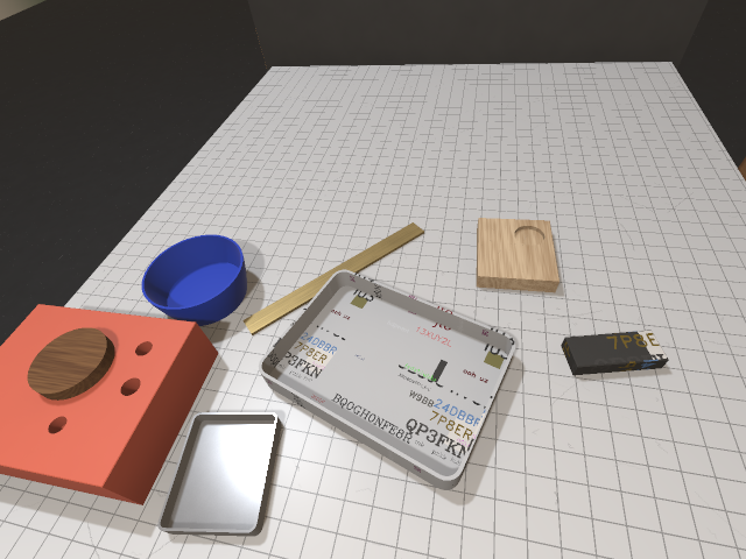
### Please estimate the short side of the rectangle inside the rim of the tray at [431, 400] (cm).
11.0 centimetres

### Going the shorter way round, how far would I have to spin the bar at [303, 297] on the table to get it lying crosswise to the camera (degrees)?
36 deg

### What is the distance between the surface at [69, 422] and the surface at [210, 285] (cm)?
15.3 centimetres

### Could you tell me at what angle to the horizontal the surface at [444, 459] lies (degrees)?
0 deg

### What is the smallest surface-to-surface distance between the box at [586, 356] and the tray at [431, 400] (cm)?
4.0 centimetres

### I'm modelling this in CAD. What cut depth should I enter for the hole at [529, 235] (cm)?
0.4 centimetres

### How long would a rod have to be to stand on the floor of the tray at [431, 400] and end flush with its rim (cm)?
1.9 centimetres

